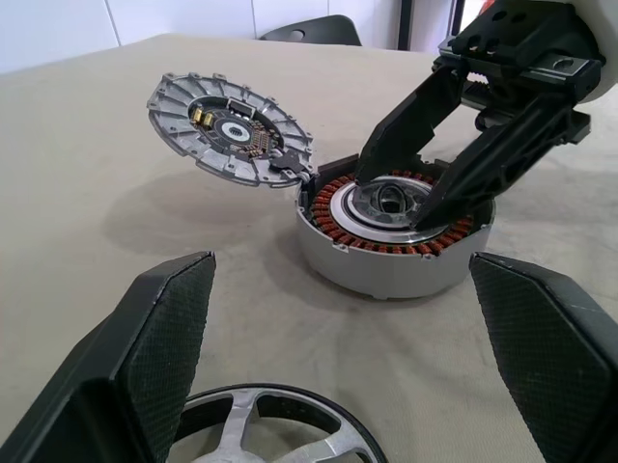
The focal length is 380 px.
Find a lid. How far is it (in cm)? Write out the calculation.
Location: (237, 134)
Endpoints: (152, 94), (312, 168)
Size in the image = sqrt((312 - 152)**2 + (168 - 94)**2) = 176 px
Real size ~ 8.5 cm
Distance = focal length * real size / size in the image = 380 * 8.5 / 176 = 18.4 cm
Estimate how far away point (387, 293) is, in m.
0.158
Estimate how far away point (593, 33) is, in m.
0.144
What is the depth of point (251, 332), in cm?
15.4
